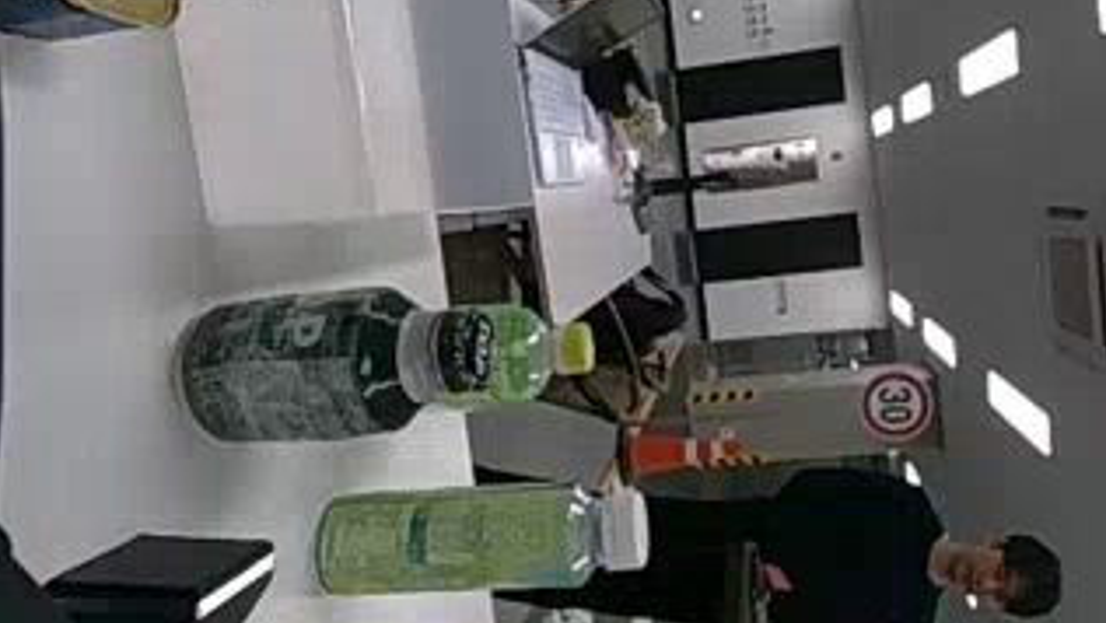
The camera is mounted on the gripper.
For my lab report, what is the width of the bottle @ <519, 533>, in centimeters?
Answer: I'd estimate 5.4 centimeters.
